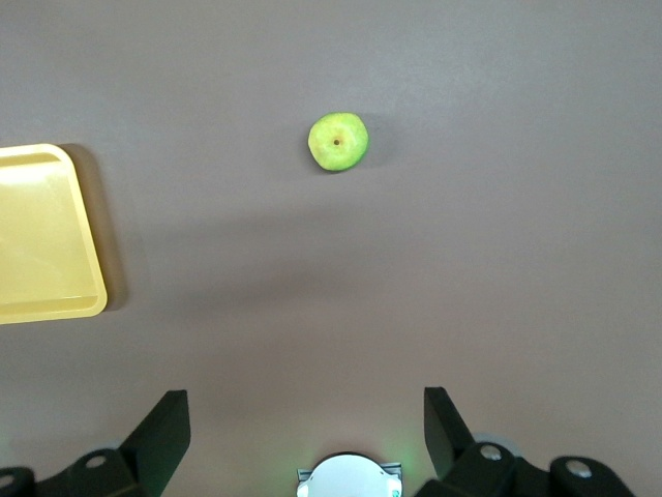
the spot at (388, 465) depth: 710 millimetres
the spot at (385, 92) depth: 550 millimetres
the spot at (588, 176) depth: 568 millimetres
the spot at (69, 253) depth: 624 millimetres
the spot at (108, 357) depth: 675 millimetres
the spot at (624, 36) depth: 520 millimetres
